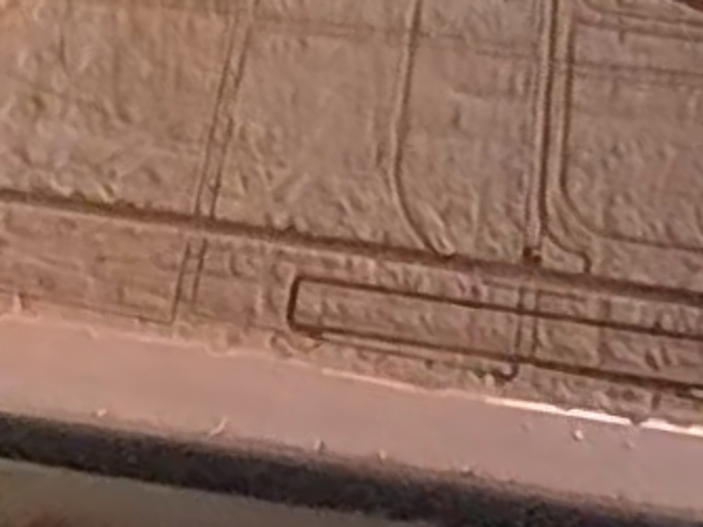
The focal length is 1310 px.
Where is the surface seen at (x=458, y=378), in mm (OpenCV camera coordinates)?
(60, 65, 750)

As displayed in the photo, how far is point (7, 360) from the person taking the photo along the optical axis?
72.9cm

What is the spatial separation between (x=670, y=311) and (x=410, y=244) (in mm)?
159

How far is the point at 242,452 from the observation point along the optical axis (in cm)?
72.1

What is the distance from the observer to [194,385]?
72.5 cm

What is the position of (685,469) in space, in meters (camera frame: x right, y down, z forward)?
(0.181, 0.112, 0.729)

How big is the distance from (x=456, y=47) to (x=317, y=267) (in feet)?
0.637

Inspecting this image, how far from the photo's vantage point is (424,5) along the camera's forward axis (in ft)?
2.904

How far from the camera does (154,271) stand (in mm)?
770

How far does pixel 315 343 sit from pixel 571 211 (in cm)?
18.5

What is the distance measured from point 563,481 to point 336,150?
0.252 meters

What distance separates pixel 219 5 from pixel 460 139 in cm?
18.5

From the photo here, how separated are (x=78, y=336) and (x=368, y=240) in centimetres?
18.5

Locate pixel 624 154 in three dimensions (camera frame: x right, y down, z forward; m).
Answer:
(0.172, -0.070, 0.840)

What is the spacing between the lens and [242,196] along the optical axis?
2.635ft

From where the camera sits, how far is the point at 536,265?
0.800 m

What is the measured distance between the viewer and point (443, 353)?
75.9 centimetres

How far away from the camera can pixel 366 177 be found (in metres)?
0.820
